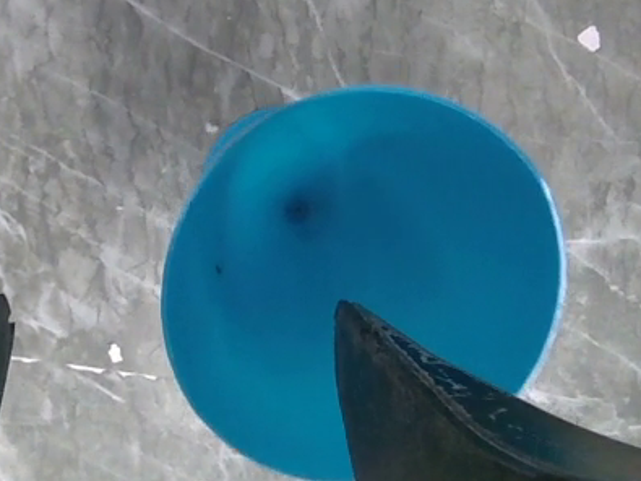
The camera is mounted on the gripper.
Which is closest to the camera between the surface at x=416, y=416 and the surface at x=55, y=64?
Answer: surface at x=416, y=416
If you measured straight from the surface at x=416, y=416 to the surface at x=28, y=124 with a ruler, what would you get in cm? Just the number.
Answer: 24.6
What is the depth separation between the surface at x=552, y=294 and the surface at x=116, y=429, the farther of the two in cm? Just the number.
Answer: 16.4
